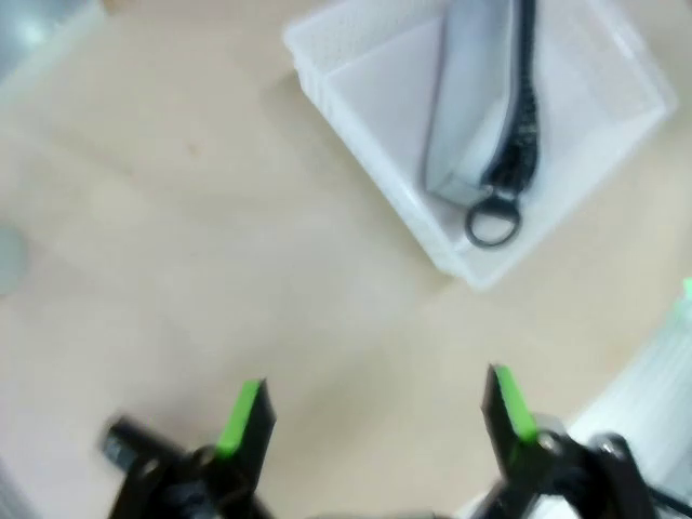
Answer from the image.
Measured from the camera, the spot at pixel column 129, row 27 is 0.284 metres away.
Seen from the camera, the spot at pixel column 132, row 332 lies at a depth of 0.283 metres.
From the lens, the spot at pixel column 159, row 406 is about 0.285 metres away.
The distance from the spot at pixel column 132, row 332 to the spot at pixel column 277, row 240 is 0.142 metres.
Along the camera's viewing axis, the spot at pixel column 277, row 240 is 0.300 metres out.
